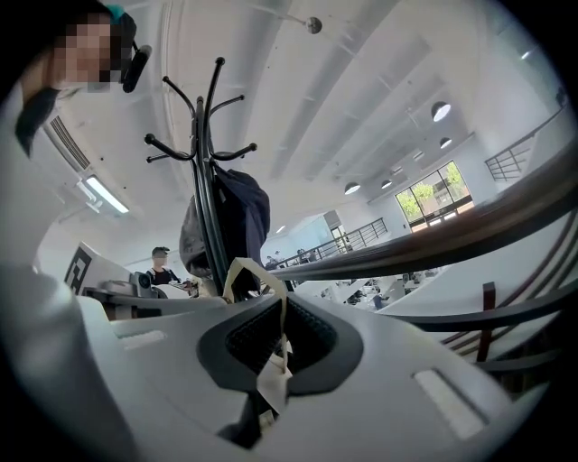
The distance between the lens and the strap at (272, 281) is 0.10 m.
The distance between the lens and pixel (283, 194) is 4.41 m.
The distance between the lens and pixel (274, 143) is 2.89 m.
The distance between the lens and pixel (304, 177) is 4.56 m.
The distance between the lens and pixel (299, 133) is 2.88 m.
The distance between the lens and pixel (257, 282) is 0.21 m.
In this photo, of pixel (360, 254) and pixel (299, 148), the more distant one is pixel (299, 148).
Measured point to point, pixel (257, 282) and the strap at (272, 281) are 0.12 m apart.
